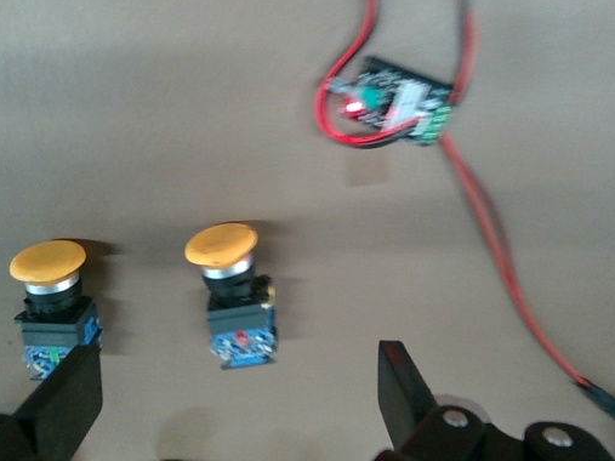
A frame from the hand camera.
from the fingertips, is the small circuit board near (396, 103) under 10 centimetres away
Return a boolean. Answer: false
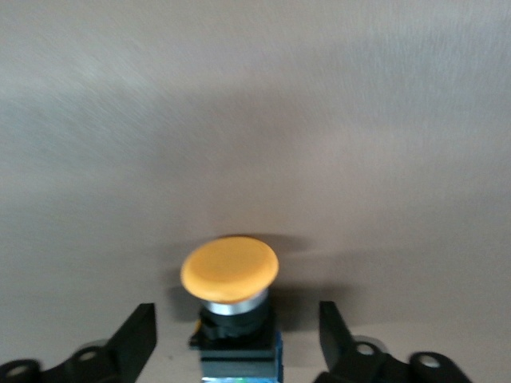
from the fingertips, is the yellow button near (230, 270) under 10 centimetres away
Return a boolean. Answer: true
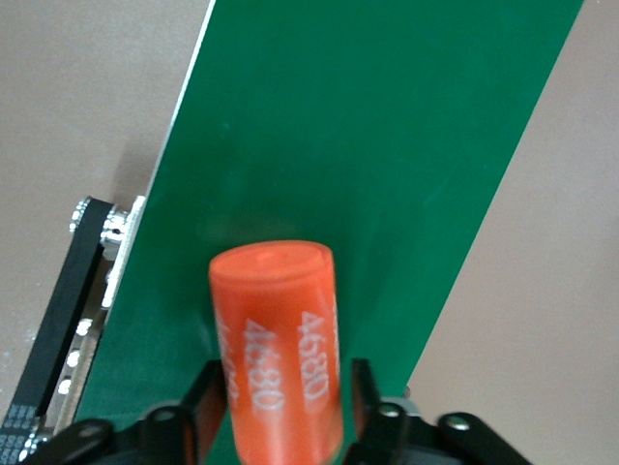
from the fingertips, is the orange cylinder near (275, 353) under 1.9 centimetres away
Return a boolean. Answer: false
